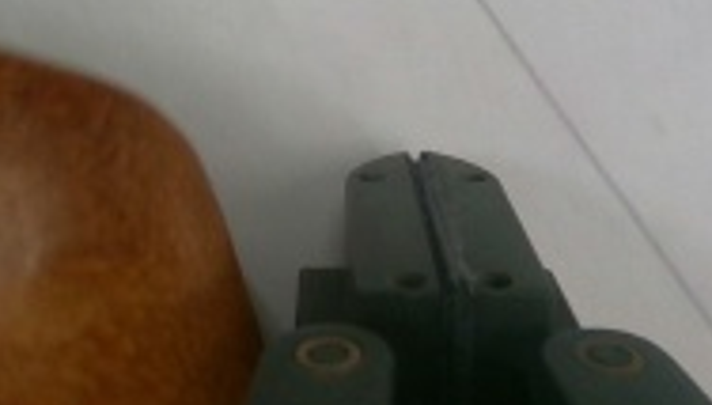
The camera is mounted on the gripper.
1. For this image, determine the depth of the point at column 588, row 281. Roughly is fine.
11 centimeters
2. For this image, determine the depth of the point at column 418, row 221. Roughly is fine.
9 centimeters
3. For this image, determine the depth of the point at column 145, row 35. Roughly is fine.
11 centimeters
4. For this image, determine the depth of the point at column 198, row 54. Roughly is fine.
11 centimeters
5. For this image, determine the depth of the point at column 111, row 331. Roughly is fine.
9 centimeters
